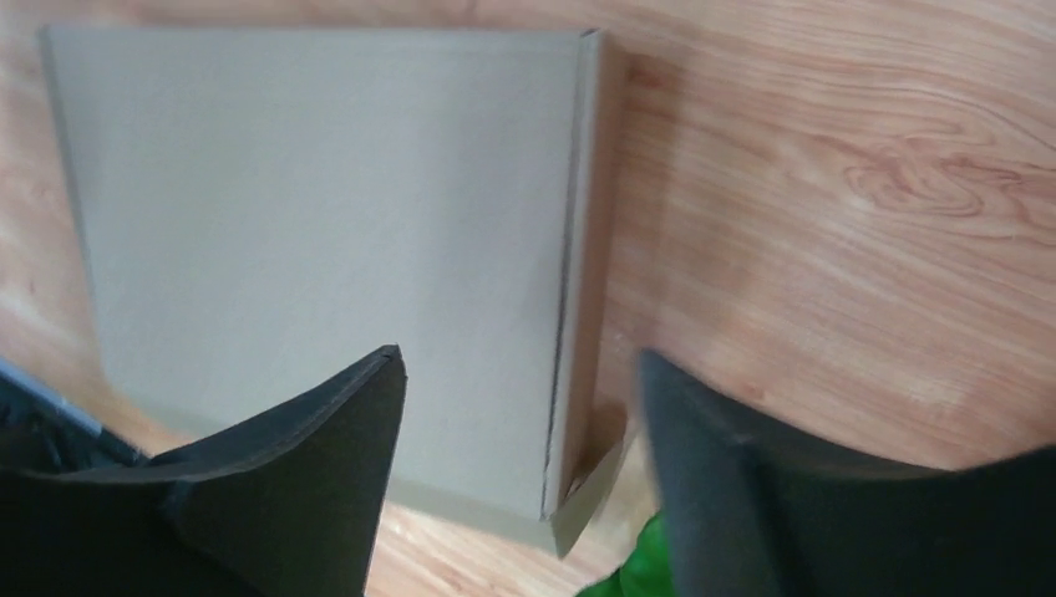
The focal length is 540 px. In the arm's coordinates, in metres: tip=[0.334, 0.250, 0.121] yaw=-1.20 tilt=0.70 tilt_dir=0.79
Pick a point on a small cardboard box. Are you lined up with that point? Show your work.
Small cardboard box: at (343, 183)
Where the gripper would land, going straight down: (550, 315)
Gap right in the picture ≈ -0.084 m
Gap up in the picture ≈ 0.047 m
Picture right, in the arm's axes = (cos(yaw), sin(yaw)) = (cos(-1.20), sin(-1.20)) = (0.362, -0.932)
Picture up, in the arm's axes = (-sin(yaw), cos(yaw)) = (0.932, 0.362)
Move = gap right * picture right + gap up * picture up = -0.084 * (0.362, -0.932) + 0.047 * (0.932, 0.362) = (0.013, 0.095) m
Goal = tip + move = (0.334, 0.250) + (0.013, 0.095) = (0.347, 0.345) m
Length of the move = sqrt(0.013^2 + 0.095^2) = 0.096 m
Lined up (within 0.02 m)? 0.096 >= 0.02, so no
